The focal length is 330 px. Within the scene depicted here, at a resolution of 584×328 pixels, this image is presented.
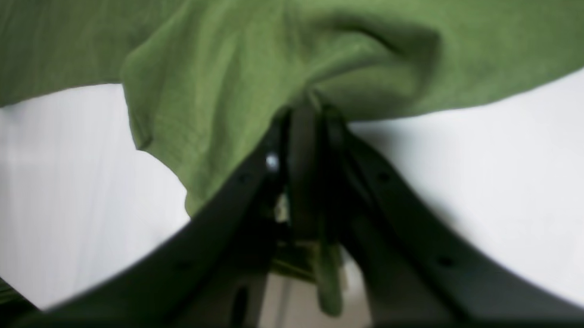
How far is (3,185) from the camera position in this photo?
38.5cm

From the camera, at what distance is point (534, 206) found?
0.101m

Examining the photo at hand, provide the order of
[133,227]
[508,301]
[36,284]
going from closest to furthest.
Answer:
[508,301], [133,227], [36,284]

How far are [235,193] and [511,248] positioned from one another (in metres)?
0.092

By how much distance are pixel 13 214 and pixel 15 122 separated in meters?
0.097

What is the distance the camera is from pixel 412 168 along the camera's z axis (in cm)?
12.0

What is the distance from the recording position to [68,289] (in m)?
0.287

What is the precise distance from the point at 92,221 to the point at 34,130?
0.147 metres

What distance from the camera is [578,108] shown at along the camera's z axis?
0.093m

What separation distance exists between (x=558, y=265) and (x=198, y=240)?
107 millimetres

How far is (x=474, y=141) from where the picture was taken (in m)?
0.110

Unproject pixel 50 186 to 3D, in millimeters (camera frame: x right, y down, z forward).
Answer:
(-218, 20, 314)

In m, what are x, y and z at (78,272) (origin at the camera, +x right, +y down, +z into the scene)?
(-0.170, 0.086, 0.279)

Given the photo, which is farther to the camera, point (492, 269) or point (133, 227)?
point (133, 227)

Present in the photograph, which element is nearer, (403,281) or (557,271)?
(403,281)

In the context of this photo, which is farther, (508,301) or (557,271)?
(557,271)

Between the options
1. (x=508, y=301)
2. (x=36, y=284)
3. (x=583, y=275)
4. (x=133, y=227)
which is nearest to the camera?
(x=508, y=301)

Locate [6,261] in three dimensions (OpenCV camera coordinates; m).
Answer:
(-0.301, 0.103, 0.372)

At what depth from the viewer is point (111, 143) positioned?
254 mm

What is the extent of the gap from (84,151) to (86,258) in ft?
0.279

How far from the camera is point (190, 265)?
0.195ft

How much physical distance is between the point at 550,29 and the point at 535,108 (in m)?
0.024

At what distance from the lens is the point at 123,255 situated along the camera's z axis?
9.45 inches
